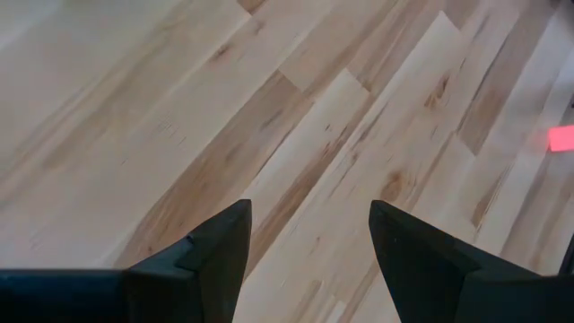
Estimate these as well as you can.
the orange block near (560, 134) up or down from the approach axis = down
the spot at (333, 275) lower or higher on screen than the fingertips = lower
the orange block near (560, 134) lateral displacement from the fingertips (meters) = right: 0.338
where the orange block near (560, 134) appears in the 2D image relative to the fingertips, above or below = above
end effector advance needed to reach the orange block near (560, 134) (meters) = 0.265
